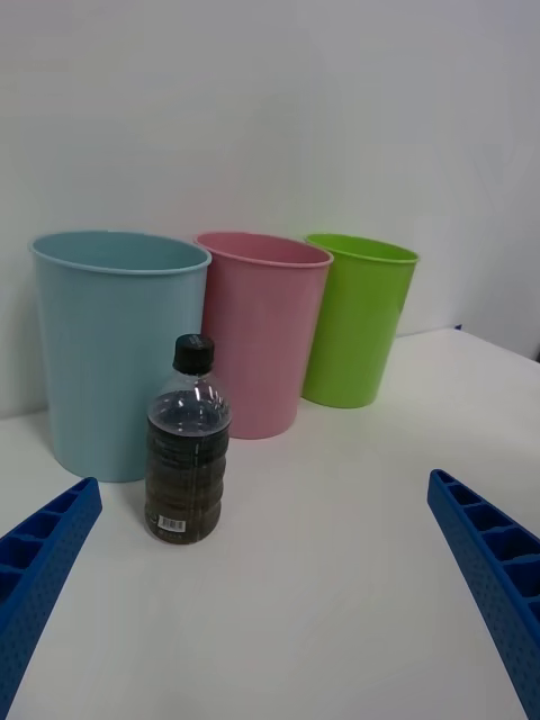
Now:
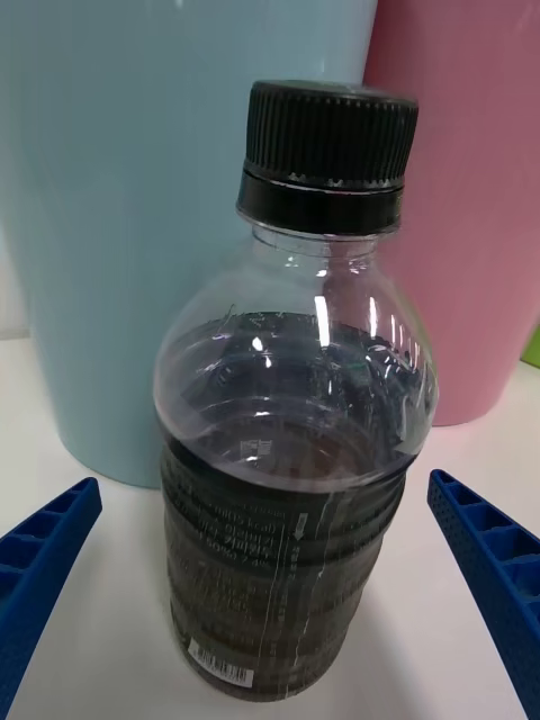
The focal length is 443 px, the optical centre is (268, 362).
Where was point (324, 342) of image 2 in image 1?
[198, 399]
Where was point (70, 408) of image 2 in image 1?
[77, 444]
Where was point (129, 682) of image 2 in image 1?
[133, 547]
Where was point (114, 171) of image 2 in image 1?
[116, 344]
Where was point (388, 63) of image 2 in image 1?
[215, 279]
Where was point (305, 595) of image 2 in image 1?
[200, 477]
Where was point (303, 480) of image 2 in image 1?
[196, 433]
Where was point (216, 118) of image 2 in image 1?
[154, 325]
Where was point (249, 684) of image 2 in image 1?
[184, 530]
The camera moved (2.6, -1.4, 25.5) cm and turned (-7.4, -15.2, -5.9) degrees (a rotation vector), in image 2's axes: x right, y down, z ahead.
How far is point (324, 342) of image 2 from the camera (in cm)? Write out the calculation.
In image 1: (198, 399)
Lens distortion: small
With the camera's turn undone = (198, 399) rotated by (7.4, 15.2, 5.9) degrees = (316, 340)
Shift in x = 316 − 324 = -8 px, too small to triangulate
Depth ≈ 9.0 cm
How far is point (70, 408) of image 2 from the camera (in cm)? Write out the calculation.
In image 1: (77, 444)
Lens distortion: small
With the camera's turn undone = (77, 444) rotated by (7.4, 15.2, 5.9) degrees = (202, 369)
Shift in x = 202 − 70 = 132 px
Pixels from centre = 202 − 268 = -66 px
Depth = (focal length × move right − pixels from centre × move ahead) ÷ shift = (443 × 2.6 − (-66) × 25.5) ÷ 132 = (1151.8 − (-1683)) ÷ 132 = 2834.8 ÷ 132 = 21.5 cm
